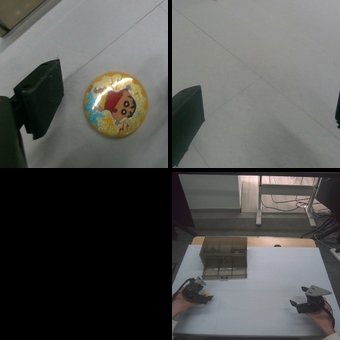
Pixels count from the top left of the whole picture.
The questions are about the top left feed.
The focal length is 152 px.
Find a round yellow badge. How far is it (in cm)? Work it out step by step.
Pixel: (116, 103)
Edge pixels: (87, 89), (144, 118)
Size in pixels = sqrt((144 - 87)^2 + (118 - 89)^2) = 64 px
Real size ≈ 4.3 cm
Distance = focal length * real size / size in pixels = 152 * 4.3 / 64 = 10.2 cm
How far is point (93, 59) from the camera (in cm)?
11.3
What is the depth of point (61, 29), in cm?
11.7
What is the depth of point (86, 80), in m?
0.111
